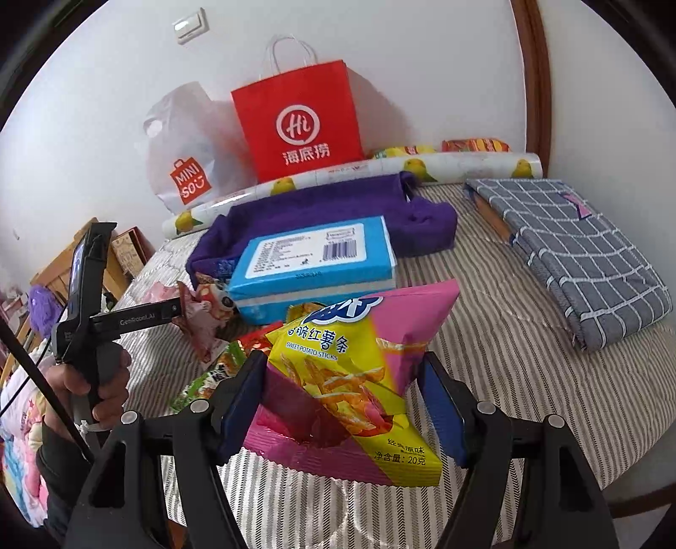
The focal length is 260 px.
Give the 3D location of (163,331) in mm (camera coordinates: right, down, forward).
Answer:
(-244, 59, 289)

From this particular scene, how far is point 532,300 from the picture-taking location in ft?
0.70

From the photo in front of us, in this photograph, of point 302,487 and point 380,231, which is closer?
point 302,487

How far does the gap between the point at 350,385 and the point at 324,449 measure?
33mm

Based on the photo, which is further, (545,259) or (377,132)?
(377,132)

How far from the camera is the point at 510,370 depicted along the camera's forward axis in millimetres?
171

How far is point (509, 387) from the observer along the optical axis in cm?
16.1

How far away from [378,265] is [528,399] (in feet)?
0.54

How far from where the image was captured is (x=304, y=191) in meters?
0.46

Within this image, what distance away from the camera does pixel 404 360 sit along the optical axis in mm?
96

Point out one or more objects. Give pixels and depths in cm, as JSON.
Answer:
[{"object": "blue box", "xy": [315, 264], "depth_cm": 22.5}, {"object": "purple cloth", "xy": [338, 202], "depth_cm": 44.6}, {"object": "sweet potato stick bag", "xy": [359, 371], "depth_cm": 9.4}]

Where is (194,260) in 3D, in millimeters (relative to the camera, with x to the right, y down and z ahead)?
(-212, -39, 327)

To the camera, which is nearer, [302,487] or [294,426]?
[294,426]

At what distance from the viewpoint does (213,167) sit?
0.45 meters

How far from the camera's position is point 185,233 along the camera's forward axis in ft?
1.69

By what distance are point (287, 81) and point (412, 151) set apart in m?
0.30

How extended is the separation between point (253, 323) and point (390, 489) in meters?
0.20

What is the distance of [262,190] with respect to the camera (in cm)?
46.4
